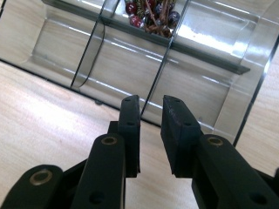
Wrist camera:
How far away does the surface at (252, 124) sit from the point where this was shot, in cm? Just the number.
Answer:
16
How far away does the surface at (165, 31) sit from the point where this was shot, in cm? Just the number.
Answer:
16
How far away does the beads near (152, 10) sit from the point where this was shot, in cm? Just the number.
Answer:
16
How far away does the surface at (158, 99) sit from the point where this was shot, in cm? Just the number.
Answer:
17
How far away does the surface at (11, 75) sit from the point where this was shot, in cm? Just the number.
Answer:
18
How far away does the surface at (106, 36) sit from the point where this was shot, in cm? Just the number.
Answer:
17
